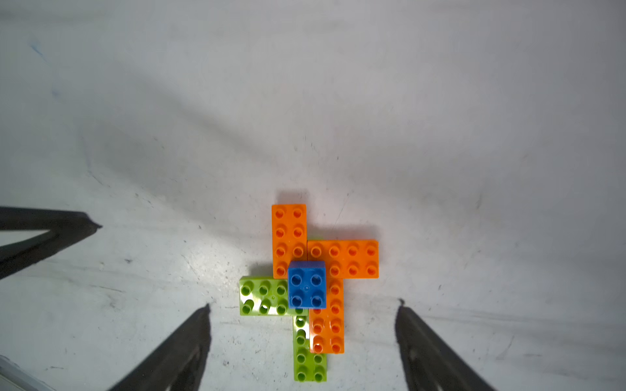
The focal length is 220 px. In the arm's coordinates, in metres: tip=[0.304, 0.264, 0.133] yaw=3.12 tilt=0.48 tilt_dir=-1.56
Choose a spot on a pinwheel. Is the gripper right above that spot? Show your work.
Pinwheel: at (316, 291)
Where the gripper would land: (310, 263)
Error right in the image: about 0.004 m
Error up in the image: about -0.020 m
Image right, in the arm's axes = (cos(yaw), sin(yaw)) = (cos(3.12), sin(3.12)) = (-1.000, 0.022)
Image up, in the arm's axes = (-sin(yaw), cos(yaw)) = (-0.022, -1.000)
Move = error right * image right + error up * image up = 0.004 * (-1.000, 0.022) + (-0.020) * (-0.022, -1.000) = (-0.004, 0.020) m
New position = tip + move = (0.304, 0.264) + (-0.004, 0.020) = (0.300, 0.284) m
Length of the move = sqrt((-0.004)^2 + 0.020^2) = 0.02040 m
Lined up (within 0.02 m)? 0.02040 >= 0.02, so no
